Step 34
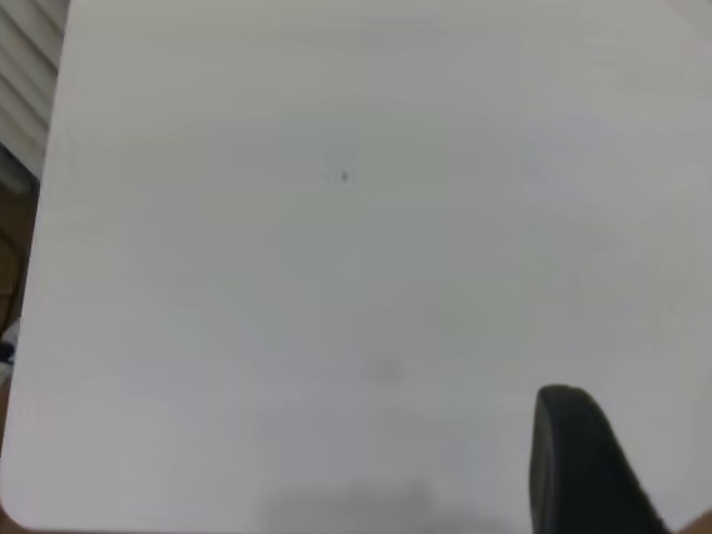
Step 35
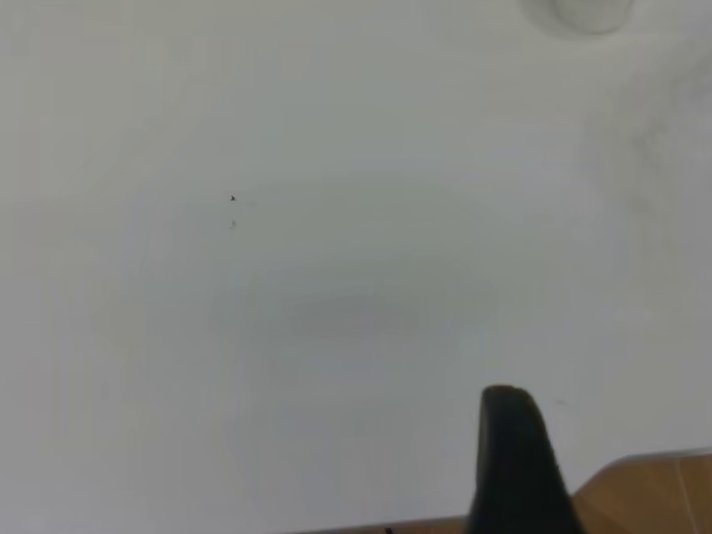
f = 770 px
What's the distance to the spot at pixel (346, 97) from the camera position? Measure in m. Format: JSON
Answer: {"value_m": 0.579}
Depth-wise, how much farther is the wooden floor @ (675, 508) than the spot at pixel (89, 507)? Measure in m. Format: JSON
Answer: {"value_m": 0.839}
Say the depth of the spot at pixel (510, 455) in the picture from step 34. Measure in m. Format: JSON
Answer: {"value_m": 0.103}
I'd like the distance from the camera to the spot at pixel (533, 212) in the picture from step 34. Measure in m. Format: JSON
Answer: {"value_m": 0.501}
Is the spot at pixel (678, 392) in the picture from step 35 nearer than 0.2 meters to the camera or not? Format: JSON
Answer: {"value": false}
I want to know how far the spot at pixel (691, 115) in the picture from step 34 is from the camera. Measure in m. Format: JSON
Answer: {"value_m": 0.507}
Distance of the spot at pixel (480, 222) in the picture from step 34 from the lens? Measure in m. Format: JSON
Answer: {"value_m": 0.504}
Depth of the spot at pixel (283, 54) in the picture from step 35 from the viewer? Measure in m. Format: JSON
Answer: {"value_m": 0.599}
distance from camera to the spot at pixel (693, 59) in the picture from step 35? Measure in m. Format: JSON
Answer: {"value_m": 0.577}
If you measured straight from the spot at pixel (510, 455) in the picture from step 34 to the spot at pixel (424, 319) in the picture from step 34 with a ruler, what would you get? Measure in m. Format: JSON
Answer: {"value_m": 0.388}
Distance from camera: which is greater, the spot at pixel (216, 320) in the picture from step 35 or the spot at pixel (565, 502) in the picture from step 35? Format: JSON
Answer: {"value": "spot at pixel (216, 320) in the picture from step 35"}
